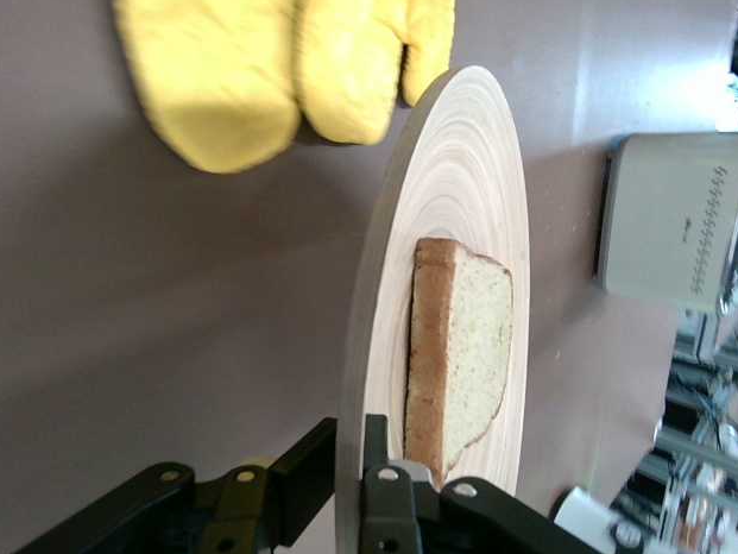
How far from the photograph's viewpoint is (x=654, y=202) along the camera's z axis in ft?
2.025

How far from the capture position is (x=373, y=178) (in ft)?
1.181

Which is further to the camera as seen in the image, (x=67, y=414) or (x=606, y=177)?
(x=606, y=177)

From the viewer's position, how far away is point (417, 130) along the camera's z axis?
173 millimetres

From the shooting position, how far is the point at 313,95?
27.7 centimetres

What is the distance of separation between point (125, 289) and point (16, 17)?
0.129 metres

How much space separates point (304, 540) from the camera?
11.7 cm

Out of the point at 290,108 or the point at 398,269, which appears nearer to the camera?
the point at 398,269

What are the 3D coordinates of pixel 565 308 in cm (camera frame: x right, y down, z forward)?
(28.7, 4.6, 66.7)

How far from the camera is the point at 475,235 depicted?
0.905ft

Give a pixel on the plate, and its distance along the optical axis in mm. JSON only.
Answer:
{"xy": [468, 172], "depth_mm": 251}

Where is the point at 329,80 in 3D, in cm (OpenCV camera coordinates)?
(-2.3, -11.8, 27.7)

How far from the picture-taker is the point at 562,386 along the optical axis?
0.725 m

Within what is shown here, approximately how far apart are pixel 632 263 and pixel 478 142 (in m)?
0.529

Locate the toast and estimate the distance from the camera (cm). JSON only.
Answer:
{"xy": [468, 351], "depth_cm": 23.7}

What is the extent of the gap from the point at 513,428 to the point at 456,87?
25.4 cm

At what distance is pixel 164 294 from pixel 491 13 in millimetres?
373

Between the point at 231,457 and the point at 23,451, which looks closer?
the point at 23,451

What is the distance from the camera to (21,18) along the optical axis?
20.2cm
